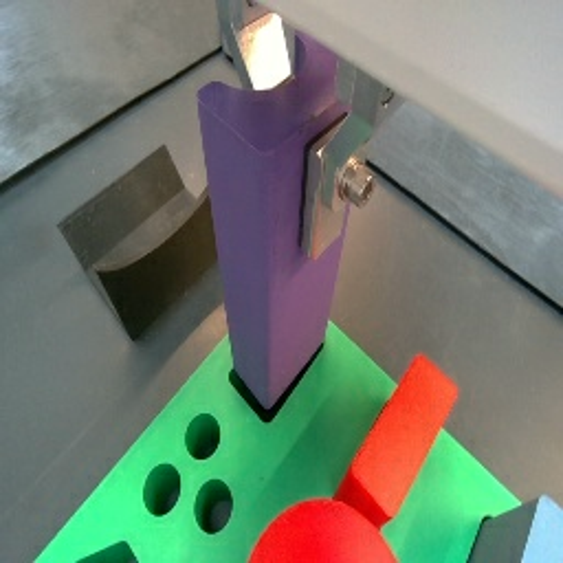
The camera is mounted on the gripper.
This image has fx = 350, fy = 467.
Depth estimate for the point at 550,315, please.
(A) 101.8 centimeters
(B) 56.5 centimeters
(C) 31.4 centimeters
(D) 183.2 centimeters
(C) 31.4 centimeters

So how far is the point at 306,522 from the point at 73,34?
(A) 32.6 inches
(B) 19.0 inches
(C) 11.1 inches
(B) 19.0 inches

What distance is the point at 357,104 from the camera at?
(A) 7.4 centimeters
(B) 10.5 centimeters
(B) 10.5 centimeters

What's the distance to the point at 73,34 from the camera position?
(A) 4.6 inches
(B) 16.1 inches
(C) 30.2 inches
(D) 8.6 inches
(B) 16.1 inches

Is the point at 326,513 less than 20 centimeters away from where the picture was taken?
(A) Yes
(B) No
(A) Yes

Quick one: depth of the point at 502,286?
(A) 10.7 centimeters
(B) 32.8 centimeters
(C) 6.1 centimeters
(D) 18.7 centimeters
(B) 32.8 centimeters

